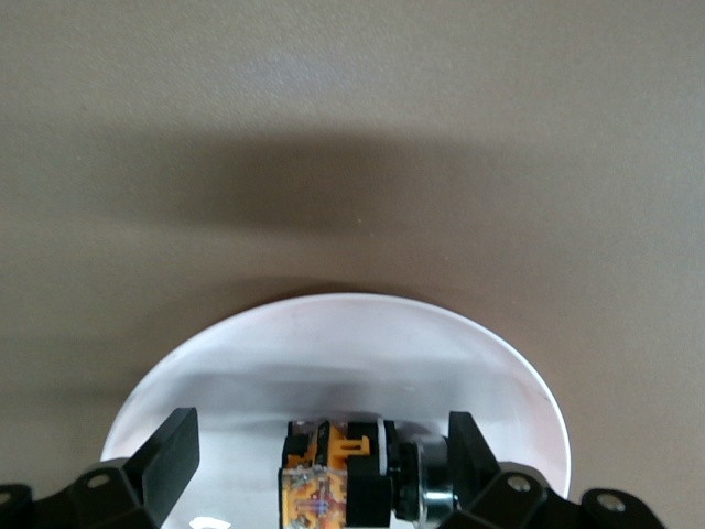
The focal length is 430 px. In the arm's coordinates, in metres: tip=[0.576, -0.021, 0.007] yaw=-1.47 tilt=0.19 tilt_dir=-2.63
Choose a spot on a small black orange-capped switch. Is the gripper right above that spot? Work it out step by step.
Small black orange-capped switch: pixel (353, 485)
Where the gripper would land: (326, 404)
Error right in the image: about 0.008 m
Error up in the image: about -0.014 m
Image right, in the arm's axes = (cos(yaw), sin(yaw)) = (cos(-1.47), sin(-1.47)) = (0.101, -0.995)
Image up, in the arm's axes = (-sin(yaw), cos(yaw)) = (0.995, 0.101)
Move = error right * image right + error up * image up = 0.008 * (0.101, -0.995) + (-0.014) * (0.995, 0.101) = (-0.013, -0.009) m
Goal = tip + move = (0.576, -0.021) + (-0.013, -0.009) = (0.563, -0.030) m
Length of the move = sqrt((-0.013)^2 + (-0.009)^2) = 0.016 m
Lined up (within 0.02 m)? 0.016 < 0.02, so yes
